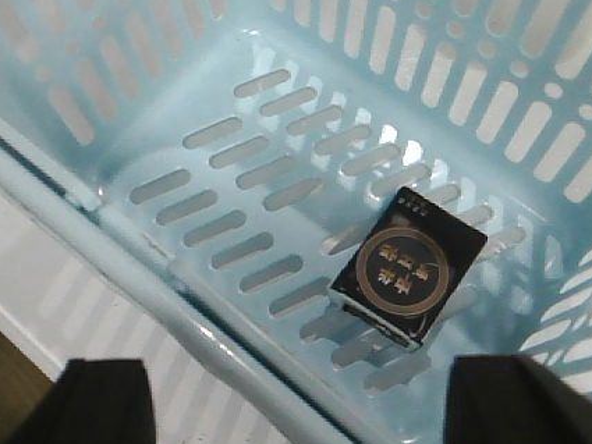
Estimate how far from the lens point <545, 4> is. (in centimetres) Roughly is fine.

It's about 30 cm away.

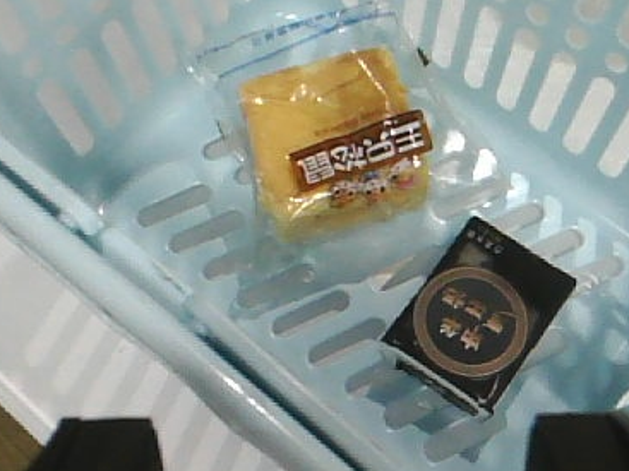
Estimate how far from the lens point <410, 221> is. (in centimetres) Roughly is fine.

It's about 41 cm away.

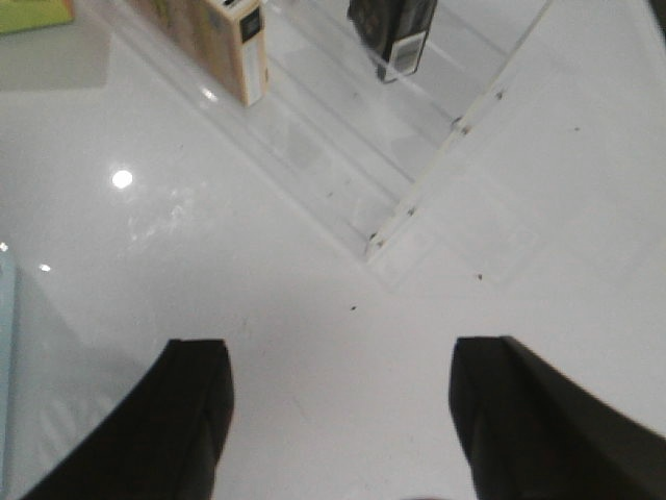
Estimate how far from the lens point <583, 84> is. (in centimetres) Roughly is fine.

It's about 41 cm away.

